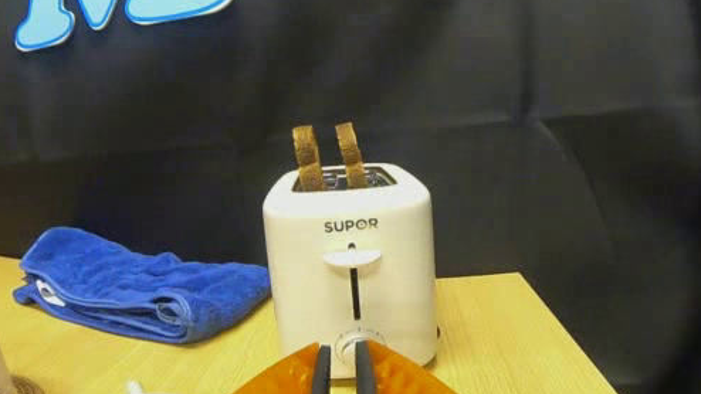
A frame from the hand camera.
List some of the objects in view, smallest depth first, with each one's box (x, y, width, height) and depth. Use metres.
white toaster: [263, 163, 174, 215], 0.282 m
blue towel: [14, 227, 256, 117], 0.486 m

